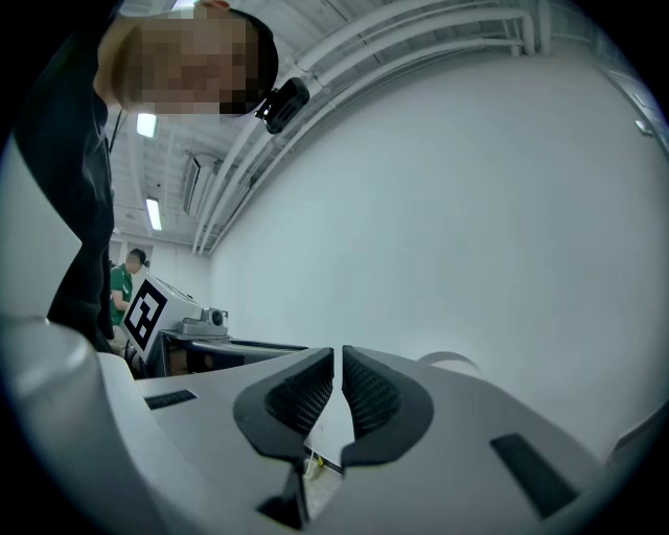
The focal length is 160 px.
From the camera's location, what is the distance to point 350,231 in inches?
31.51

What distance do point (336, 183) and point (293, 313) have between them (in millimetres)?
890

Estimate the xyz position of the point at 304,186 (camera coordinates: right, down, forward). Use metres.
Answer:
(-0.252, -0.653, 1.158)

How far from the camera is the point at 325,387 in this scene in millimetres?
92

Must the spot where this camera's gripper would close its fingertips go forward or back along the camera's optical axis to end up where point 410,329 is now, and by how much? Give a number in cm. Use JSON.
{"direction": "forward", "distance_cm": 43.1}

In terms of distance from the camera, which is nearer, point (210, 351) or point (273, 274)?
point (210, 351)

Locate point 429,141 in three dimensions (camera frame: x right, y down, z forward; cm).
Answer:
(44.7, -61.5, 57.5)

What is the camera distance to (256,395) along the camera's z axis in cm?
4.6

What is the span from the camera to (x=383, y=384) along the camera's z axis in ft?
0.213

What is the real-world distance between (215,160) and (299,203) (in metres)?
1.528

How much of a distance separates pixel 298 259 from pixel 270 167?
1.325 metres

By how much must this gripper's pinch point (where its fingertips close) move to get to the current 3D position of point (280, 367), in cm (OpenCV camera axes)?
(-2.1, -0.3, -3.6)

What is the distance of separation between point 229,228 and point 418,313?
9.916 ft

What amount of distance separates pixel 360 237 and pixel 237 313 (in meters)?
1.712

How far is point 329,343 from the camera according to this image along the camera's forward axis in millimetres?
771

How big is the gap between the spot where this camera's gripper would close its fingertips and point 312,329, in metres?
0.830

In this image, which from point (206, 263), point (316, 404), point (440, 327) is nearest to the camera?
point (316, 404)

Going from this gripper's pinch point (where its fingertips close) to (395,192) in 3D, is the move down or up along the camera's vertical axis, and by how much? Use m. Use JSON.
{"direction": "up", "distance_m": 0.405}

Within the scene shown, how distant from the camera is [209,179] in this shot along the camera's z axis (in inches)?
63.38

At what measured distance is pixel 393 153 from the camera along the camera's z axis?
2.276ft

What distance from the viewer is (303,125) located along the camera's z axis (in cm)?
112.6

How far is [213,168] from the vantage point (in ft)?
4.871

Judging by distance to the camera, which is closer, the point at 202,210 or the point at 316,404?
the point at 316,404

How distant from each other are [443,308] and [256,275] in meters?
1.494

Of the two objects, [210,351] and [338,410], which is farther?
[338,410]

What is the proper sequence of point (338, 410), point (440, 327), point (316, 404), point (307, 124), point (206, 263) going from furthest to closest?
point (206, 263), point (307, 124), point (338, 410), point (440, 327), point (316, 404)

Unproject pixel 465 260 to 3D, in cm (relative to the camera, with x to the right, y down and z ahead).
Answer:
(44.3, -2.8, 45.4)
